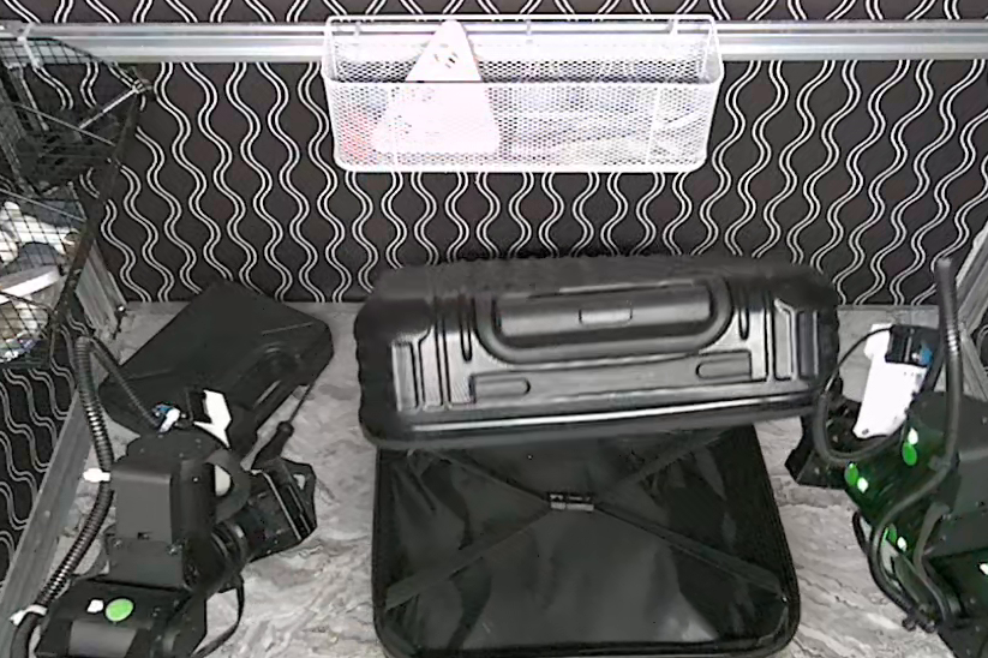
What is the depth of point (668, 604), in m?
0.920
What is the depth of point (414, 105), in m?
0.904
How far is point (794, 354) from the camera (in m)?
0.695
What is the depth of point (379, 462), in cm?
94.5
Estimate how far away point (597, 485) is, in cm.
101.8
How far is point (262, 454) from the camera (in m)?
1.059
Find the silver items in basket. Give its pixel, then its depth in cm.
(13, 265), 86.8 cm
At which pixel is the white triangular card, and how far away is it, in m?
(438, 106), 0.904 m
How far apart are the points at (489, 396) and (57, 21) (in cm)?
66.4
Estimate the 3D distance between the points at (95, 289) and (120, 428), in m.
0.238
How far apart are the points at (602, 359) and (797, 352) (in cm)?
15.2
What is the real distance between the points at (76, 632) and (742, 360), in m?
0.494
